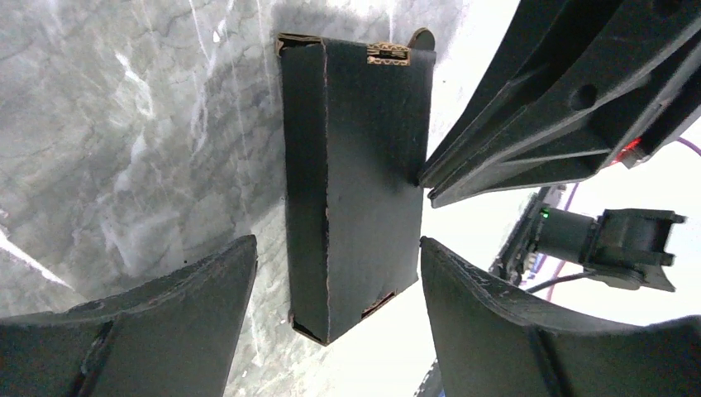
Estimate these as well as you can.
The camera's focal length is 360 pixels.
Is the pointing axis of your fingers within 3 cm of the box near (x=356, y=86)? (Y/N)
N
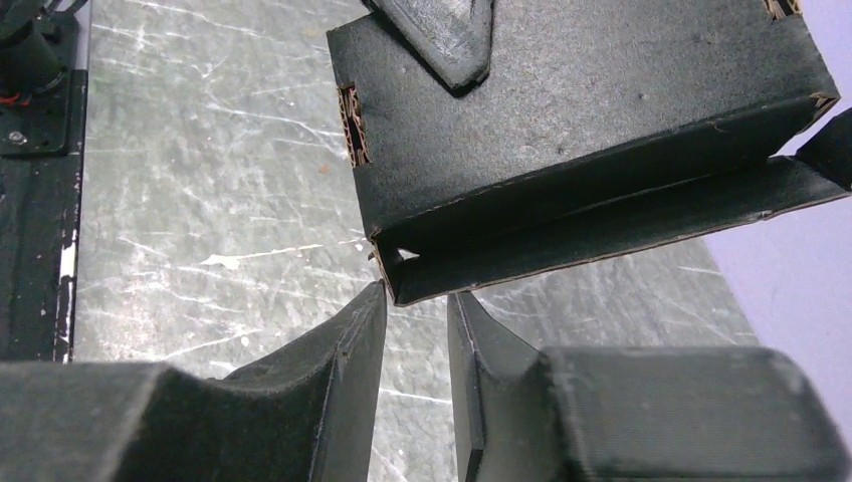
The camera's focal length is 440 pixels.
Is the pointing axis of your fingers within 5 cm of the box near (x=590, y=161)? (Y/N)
N
